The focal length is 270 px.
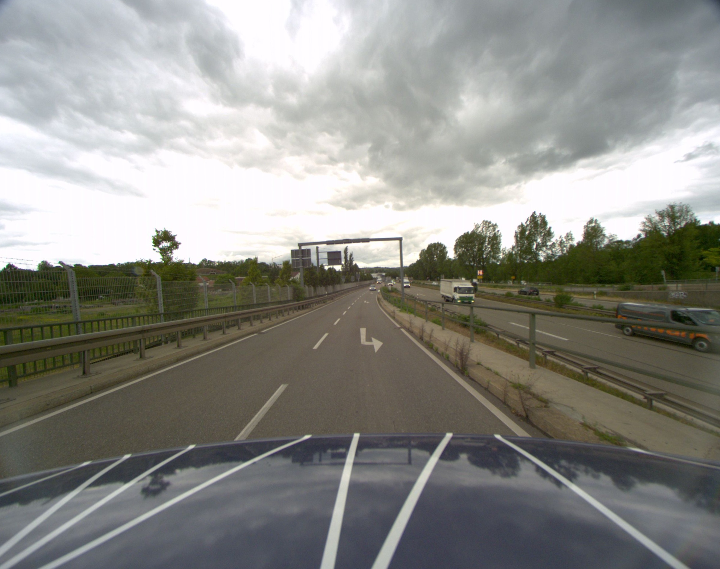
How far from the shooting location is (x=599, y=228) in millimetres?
55893

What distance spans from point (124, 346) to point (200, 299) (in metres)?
4.84

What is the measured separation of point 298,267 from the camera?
30.8m

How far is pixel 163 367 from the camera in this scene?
6278 mm

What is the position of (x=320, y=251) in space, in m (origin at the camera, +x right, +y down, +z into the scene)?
(-6.88, -5.51, 46.78)

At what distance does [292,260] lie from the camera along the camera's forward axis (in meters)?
30.8

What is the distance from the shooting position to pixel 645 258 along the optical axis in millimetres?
48118

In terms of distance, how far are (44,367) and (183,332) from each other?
350 cm

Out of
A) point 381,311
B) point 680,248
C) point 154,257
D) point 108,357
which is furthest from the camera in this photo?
point 680,248

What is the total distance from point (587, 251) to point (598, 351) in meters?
54.9

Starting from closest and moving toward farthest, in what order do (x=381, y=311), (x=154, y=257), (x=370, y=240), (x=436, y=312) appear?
1. (x=154, y=257)
2. (x=381, y=311)
3. (x=436, y=312)
4. (x=370, y=240)

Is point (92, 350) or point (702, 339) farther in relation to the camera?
point (702, 339)

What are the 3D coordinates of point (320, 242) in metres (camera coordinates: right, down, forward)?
(-4.49, -4.56, 30.30)

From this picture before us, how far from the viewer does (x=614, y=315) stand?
17.3m

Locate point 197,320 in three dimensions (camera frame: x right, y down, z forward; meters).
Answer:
(-5.92, 1.33, 9.79)

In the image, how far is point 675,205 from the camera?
42.4 metres

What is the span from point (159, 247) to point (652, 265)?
69868 millimetres

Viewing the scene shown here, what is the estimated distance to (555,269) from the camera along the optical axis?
7864 centimetres

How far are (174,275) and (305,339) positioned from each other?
237 inches

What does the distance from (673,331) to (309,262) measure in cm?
2784

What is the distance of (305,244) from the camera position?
3038 centimetres

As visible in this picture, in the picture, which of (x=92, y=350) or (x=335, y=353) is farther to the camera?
(x=335, y=353)
